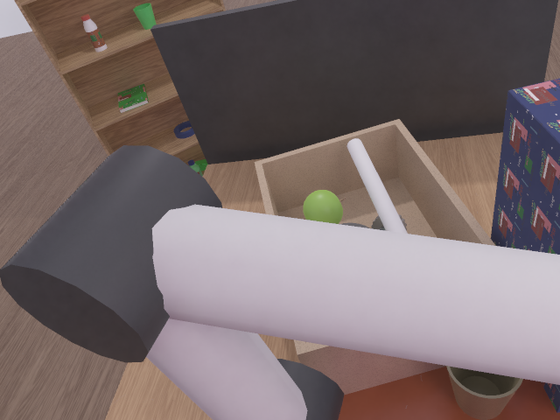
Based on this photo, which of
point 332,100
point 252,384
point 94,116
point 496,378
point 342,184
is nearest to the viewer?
point 252,384

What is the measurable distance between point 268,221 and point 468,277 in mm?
108

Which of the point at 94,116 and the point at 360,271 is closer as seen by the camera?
the point at 360,271

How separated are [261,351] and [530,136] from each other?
1.027ft

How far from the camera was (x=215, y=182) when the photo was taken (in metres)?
0.968

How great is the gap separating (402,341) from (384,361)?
32.7 cm

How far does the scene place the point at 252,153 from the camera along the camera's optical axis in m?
1.016

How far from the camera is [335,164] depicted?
2.601 ft

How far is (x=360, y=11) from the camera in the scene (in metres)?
0.770

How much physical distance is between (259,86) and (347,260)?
722 millimetres

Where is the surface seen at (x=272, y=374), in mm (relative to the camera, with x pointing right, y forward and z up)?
(-6, 349, -128)

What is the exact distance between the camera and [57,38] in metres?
1.770

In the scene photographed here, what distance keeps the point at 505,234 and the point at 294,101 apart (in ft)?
1.678

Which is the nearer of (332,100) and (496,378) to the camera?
(496,378)

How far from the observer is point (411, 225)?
74.3 cm

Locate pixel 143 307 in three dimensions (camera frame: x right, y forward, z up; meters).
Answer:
(-0.070, 0.231, -0.050)

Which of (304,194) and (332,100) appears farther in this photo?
(332,100)

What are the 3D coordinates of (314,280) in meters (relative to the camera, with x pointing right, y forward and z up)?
(0.018, 0.229, -0.036)

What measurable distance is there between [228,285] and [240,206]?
2.157 ft

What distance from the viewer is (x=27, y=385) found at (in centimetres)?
157.7

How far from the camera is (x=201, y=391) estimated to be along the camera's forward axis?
0.313m

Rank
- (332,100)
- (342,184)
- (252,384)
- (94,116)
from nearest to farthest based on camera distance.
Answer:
(252,384)
(342,184)
(332,100)
(94,116)

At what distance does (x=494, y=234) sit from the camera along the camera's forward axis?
0.564m
